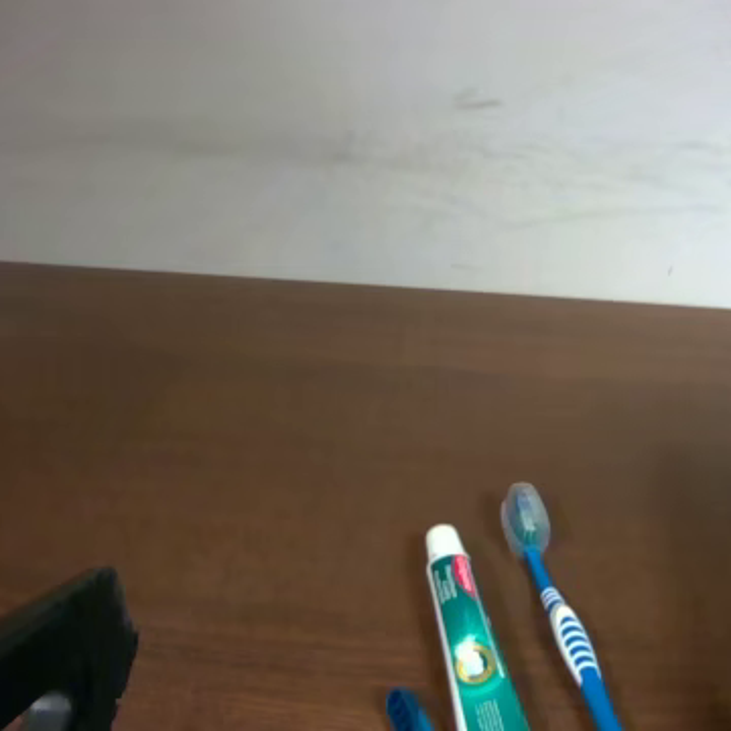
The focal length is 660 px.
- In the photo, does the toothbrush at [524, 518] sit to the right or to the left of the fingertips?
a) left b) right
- b
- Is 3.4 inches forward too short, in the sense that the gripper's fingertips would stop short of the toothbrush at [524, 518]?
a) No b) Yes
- b
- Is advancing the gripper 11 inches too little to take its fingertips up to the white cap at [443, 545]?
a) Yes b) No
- b
